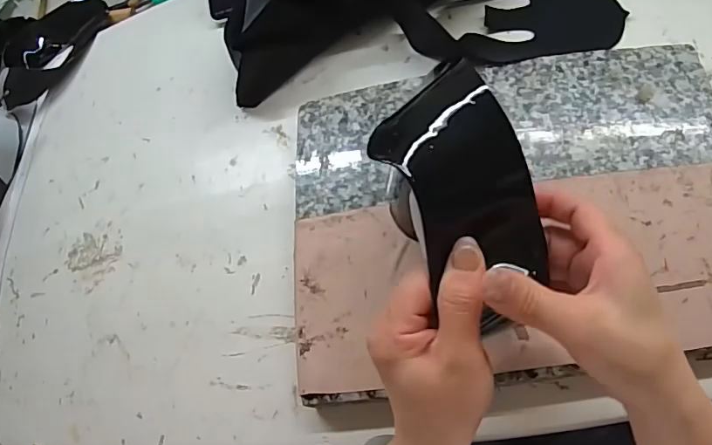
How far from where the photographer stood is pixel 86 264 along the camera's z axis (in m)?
0.568

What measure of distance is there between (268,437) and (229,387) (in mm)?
58

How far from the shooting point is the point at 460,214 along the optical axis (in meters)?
0.265

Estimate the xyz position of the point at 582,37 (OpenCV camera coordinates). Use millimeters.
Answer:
(212, -188, 474)

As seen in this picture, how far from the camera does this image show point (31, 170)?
0.675 m

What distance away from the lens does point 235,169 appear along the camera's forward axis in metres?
0.540

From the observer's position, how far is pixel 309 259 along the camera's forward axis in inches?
17.42

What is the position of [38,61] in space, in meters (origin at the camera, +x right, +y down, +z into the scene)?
(-0.556, -0.288, 0.783)

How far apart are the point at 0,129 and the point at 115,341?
41.7 centimetres

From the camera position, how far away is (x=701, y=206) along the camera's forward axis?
356mm

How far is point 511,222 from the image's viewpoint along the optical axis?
0.270 metres

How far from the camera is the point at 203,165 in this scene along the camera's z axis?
21.95 inches

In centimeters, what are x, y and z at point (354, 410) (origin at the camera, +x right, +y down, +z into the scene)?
(-0.4, 14.7, 40.7)

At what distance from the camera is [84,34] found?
0.766 m
